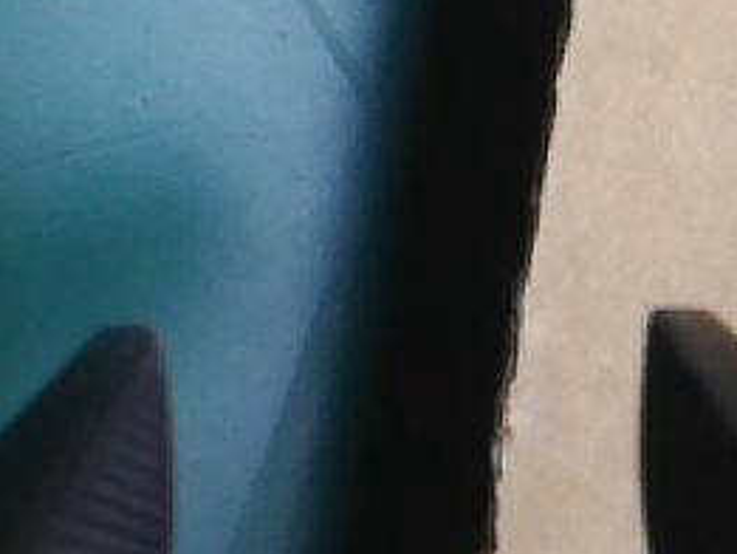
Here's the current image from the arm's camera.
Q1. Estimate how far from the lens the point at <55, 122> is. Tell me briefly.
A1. Roughly 16.9 cm from the viewpoint.

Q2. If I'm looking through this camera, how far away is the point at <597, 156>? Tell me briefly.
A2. Somewhere near 17.5 cm.

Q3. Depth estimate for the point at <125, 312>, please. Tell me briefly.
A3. I'd say 17.6 cm.

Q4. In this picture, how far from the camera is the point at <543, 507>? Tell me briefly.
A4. That's 18.2 cm.

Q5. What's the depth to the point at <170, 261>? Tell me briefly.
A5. Roughly 17.8 cm.

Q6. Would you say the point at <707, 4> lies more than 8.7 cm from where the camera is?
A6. yes

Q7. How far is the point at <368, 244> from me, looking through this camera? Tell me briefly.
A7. Around 18.6 cm.

